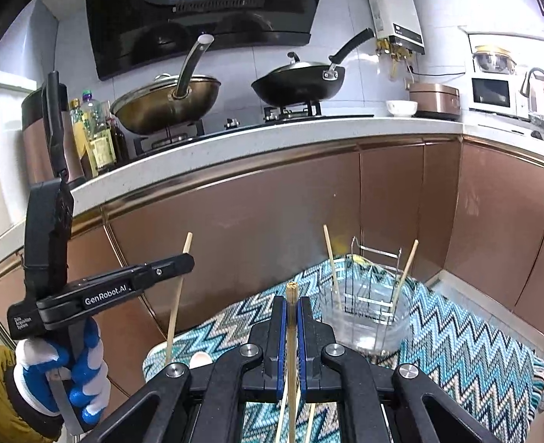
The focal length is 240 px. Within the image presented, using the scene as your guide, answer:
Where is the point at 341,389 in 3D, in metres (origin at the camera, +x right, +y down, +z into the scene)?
(0.020, 0.050, 0.057)

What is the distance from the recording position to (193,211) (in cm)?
42.6

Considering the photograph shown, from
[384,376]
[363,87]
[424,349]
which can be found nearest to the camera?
[384,376]

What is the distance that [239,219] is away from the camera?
468 mm

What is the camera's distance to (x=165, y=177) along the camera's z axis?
14.96 inches

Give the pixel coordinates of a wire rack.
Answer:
(376, 280)

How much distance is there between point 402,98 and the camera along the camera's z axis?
3.937 feet

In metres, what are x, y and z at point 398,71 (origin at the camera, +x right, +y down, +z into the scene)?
(0.758, -0.970, 1.121)

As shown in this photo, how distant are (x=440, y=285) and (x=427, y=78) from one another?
131.2 cm

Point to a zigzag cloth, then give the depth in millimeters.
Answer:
[459,362], 246 millimeters

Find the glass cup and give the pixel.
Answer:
(367, 323)

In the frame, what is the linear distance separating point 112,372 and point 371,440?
72.6 cm

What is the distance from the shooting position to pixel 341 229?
0.584 m

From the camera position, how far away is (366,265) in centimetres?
53.1

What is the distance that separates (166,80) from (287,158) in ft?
1.149

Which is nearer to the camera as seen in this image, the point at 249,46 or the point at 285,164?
the point at 285,164

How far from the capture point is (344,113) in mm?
1106

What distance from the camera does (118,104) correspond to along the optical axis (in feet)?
1.551

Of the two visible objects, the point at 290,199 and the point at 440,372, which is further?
the point at 290,199

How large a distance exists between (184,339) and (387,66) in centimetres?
160.8
